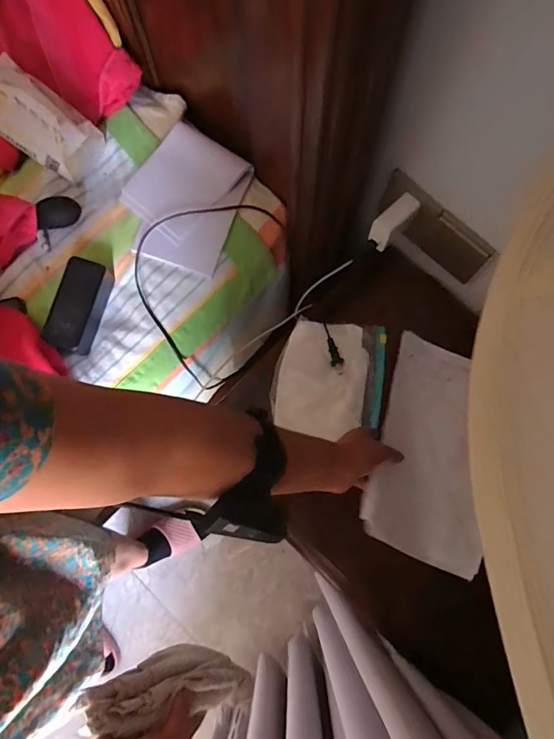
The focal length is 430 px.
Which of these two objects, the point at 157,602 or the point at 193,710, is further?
the point at 157,602

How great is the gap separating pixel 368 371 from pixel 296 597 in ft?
2.533

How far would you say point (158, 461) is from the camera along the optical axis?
306 mm

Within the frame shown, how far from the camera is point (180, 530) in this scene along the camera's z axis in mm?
1134

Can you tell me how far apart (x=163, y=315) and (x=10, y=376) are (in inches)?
17.57

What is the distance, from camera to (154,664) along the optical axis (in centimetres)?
45.7

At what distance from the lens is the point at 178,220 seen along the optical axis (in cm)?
66.7

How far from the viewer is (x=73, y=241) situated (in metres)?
0.672

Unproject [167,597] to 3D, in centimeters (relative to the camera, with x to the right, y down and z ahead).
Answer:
(-29.1, 60.5, 109.5)

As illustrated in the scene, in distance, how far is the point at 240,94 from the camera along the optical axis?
0.740m

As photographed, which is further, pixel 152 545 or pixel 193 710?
pixel 152 545

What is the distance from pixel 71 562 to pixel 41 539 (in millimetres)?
94

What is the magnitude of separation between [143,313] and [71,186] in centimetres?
23.9

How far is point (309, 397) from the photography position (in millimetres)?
639

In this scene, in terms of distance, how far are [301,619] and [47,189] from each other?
1.102 m

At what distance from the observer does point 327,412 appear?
0.634m

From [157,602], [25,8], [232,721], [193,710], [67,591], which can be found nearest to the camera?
[193,710]

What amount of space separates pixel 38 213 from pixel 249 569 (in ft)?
3.132

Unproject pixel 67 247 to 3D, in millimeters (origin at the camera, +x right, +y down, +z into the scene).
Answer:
(-316, -181, 670)

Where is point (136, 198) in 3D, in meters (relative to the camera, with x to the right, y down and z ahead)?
(-0.218, -0.264, 0.693)

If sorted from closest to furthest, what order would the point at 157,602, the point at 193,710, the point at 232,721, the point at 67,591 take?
the point at 193,710 < the point at 67,591 < the point at 232,721 < the point at 157,602

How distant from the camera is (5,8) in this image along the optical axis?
69.1 cm

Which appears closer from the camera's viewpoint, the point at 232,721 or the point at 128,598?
the point at 232,721
